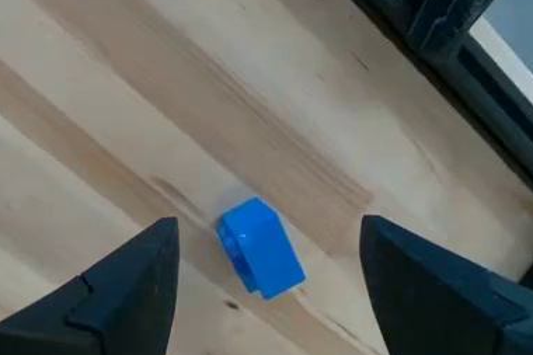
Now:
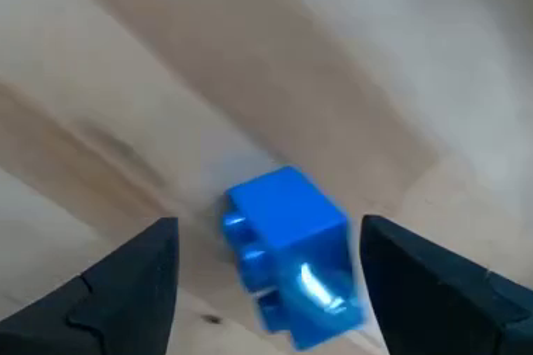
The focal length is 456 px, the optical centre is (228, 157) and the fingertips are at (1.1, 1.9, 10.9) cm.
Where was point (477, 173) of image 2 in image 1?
[405, 208]
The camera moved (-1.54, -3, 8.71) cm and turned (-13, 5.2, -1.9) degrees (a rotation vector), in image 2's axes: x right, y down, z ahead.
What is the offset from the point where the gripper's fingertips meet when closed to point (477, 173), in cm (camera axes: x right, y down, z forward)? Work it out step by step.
In image 1: (405, 208)
Lens distortion: small
Corrected for the turn = (405, 208) rotated by (13, -5.2, 1.9) degrees = (359, 109)
Parallax in x = 359 - 477 = -118 px
Pixels from centre = 359 - 228 = 131 px
Depth = (focal length * move right - pixels from centre * move ahead) / parallax = (456 * (-1.54) - 131 * 8.71) / (-118) = (-702.24 - 1141.01) / (-118) = -1843.25 / (-118) = 15.6 cm
Right of the camera = (x - centre x) * depth / focal length = (477 - 228) * 15.6 / 456 = 8.5 cm
Down from the camera = (y - centre y) * depth / focal length = (173 - 157) * 15.6 / 456 = 0.5 cm
From the fingertips = (right, down, depth) - fingertips = (8.5, 0.5, 15.6) - (1.1, 1.9, 10.9) = (7.4, -1.4, 4.7) cm
Between the fingers? no
